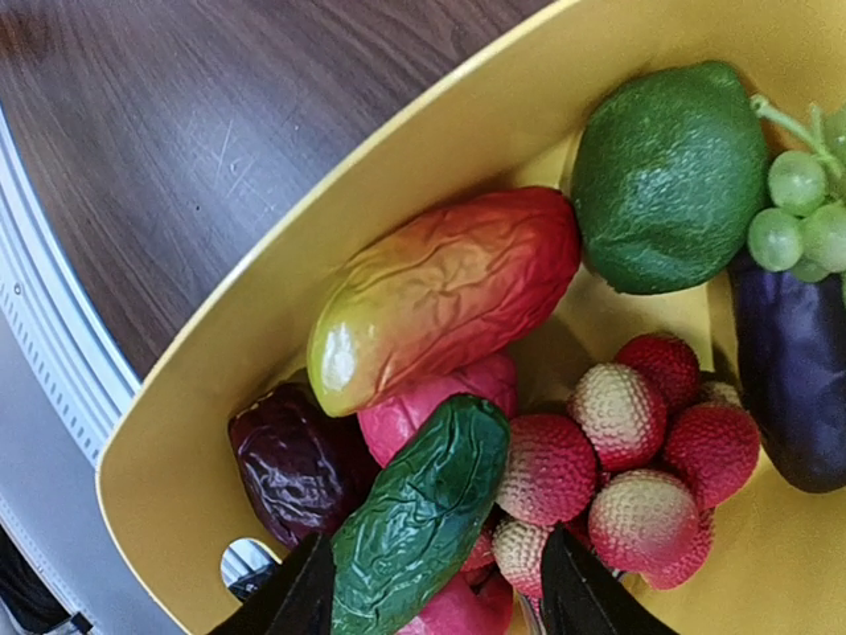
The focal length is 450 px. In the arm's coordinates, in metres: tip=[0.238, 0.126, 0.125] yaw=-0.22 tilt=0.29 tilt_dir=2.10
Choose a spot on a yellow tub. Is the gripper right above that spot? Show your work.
Yellow tub: pixel (773, 541)
Where the gripper would land: (452, 504)
Error right in the image ≈ 0.134 m
Error up in the image ≈ -0.052 m
Image right, in the arm's axes = (cos(yaw), sin(yaw)) = (cos(-0.22), sin(-0.22)) = (0.976, -0.218)
Image up, in the arm's axes = (-sin(yaw), cos(yaw)) = (0.218, 0.976)
Move = error right × image right + error up × image up = 0.134 × (0.976, -0.218) + (-0.052) × (0.218, 0.976) = (0.119, -0.080) m
Target = tip + move = (0.238, 0.126) + (0.119, -0.080) = (0.357, 0.046) m
Distance to move = √(0.119² + (-0.080)²) = 0.143 m
Lined up (within 0.02 m)? 0.143 ≥ 0.02, so no
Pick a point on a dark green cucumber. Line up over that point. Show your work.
Dark green cucumber: pixel (401, 548)
Where the gripper would land: (452, 504)
Error right in the image ≈ -0.014 m
Error up in the image ≈ -0.016 m
Image right, in the arm's axes = (cos(yaw), sin(yaw)) = (cos(-0.22), sin(-0.22)) = (0.976, -0.218)
Image up, in the arm's axes = (-sin(yaw), cos(yaw)) = (0.218, 0.976)
Move = error right × image right + error up × image up = -0.014 × (0.976, -0.218) + (-0.016) × (0.218, 0.976) = (-0.017, -0.013) m
Target = tip + move = (0.238, 0.126) + (-0.017, -0.013) = (0.221, 0.113) m
Distance to move = √((-0.017)² + (-0.013)²) = 0.021 m
Lined up to begin with (within 0.02 m)? 0.021 ≥ 0.02, so no
